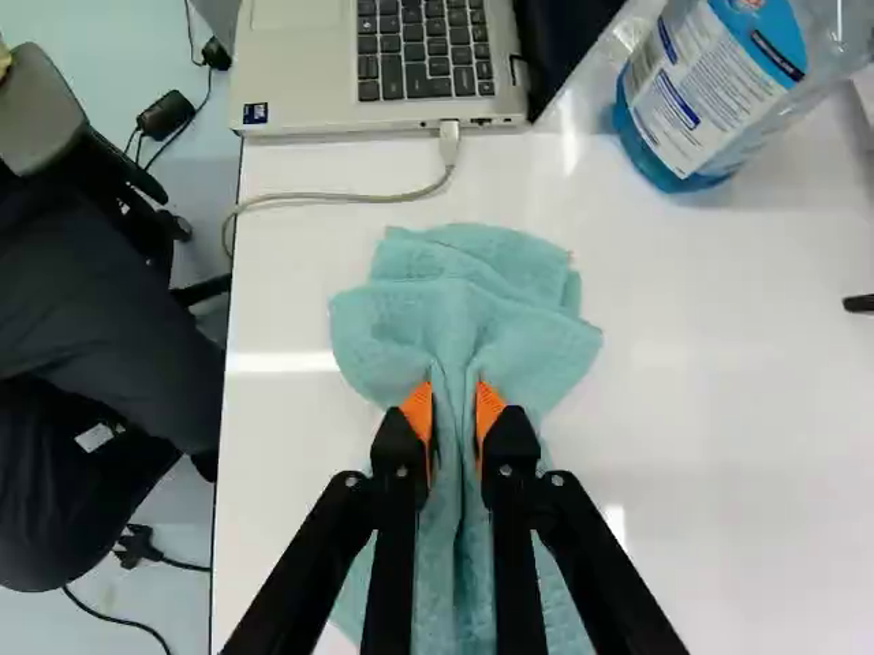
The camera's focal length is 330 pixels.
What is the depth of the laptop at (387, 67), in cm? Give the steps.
Actual size ≈ 25.1 cm
Edges: (232, 67), (574, 67)
Size in pixels = 574 − 232 = 342 px
Depth = focal length × actual size ÷ size in pixels = 330 × 25.1 ÷ 342 = 24.2 cm
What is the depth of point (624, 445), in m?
0.211
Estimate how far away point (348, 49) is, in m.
0.248
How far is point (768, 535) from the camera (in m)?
0.202
